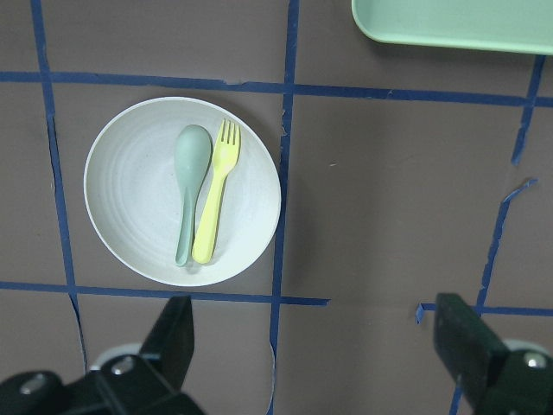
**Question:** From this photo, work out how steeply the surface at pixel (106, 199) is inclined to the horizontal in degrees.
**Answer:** 37 degrees

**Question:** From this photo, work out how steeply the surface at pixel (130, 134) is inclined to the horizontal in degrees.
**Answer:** 35 degrees

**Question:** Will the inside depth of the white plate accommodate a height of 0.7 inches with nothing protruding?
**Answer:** yes

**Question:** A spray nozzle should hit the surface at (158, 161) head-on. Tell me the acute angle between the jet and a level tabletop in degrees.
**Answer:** 84 degrees

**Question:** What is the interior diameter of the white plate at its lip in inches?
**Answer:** 7.2 inches

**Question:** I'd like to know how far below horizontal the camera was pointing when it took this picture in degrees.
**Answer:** 71 degrees

